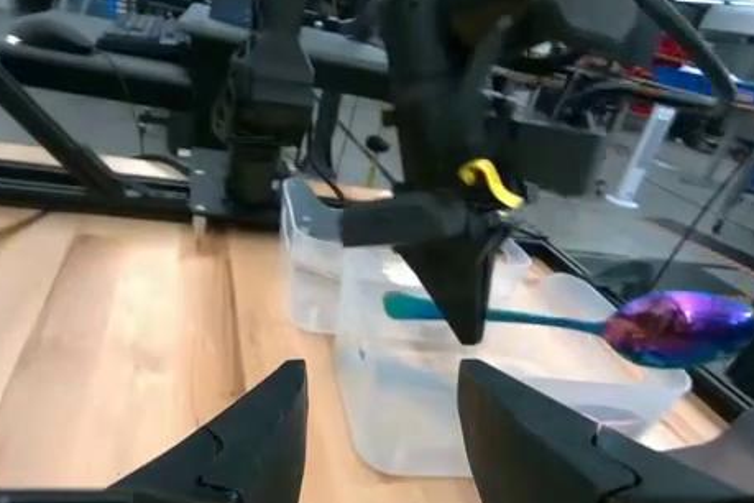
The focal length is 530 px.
After a quarter turn to the left, which edge would the rainbow spoon at (677, 327) be closer to, the top or bottom?

top

For someone behind the camera facing the same way, is the rainbow spoon at (677, 327) on their left-hand side?

no

